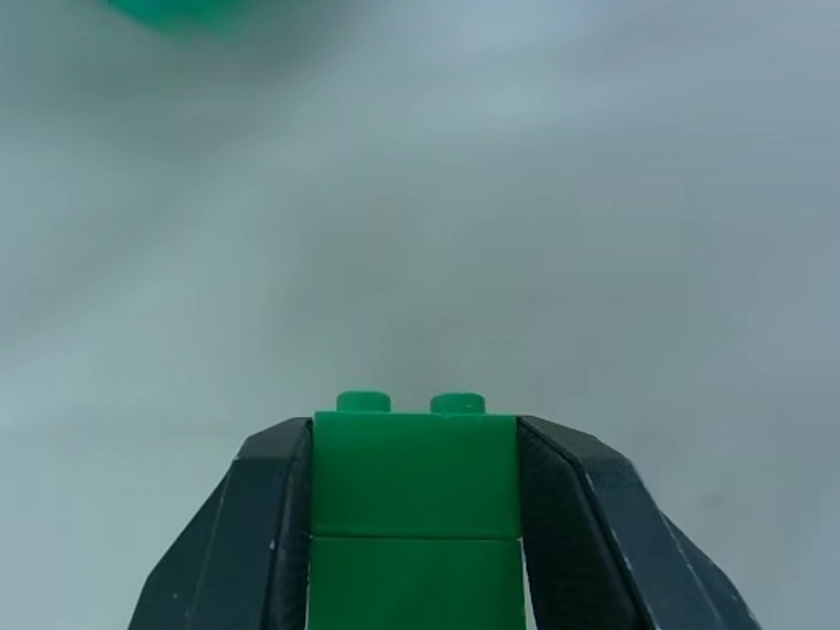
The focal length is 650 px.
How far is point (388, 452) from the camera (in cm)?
9.1
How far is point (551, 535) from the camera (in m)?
0.078
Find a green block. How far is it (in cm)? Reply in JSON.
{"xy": [393, 475], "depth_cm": 9.0}
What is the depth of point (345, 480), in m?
0.090
